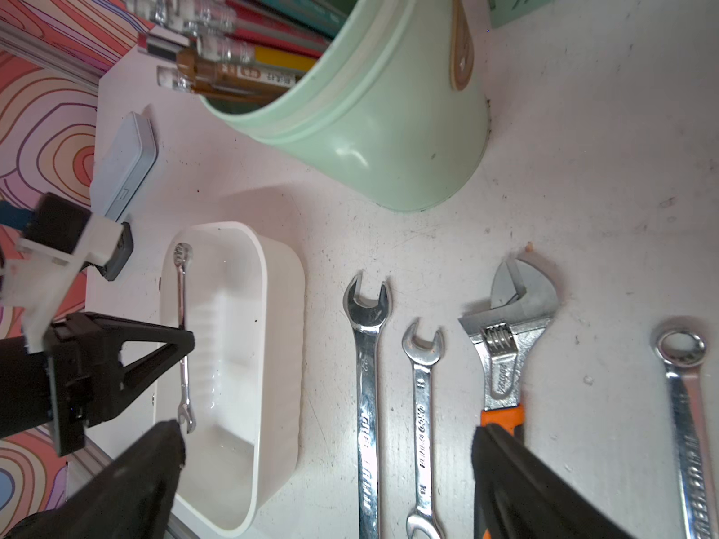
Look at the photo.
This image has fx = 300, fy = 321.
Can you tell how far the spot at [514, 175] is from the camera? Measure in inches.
8.3 in.

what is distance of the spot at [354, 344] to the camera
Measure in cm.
26.2 cm.

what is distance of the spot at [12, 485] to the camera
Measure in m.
0.513 m.

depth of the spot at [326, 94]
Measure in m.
0.106 m.

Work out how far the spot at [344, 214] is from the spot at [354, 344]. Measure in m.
0.109 m.

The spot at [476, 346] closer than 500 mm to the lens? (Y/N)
Y.

